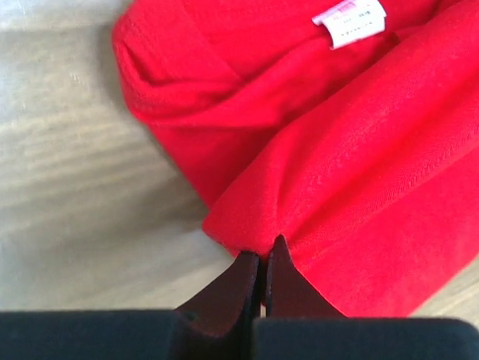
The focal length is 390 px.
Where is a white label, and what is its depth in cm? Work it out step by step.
Position in the image: (358, 17)
Edge pixels: (341, 2), (361, 39)
Span in pixels = sqrt((361 - 341)^2 + (39 - 2)^2) = 42 px
Real span: about 1.9 cm
Depth = focal length * real span / span in pixels = 390 * 1.9 / 42 = 17.6 cm
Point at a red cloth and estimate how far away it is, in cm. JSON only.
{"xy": [389, 149], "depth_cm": 16.0}
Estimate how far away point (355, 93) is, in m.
0.156
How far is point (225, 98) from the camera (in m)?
0.158
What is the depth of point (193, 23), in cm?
14.6
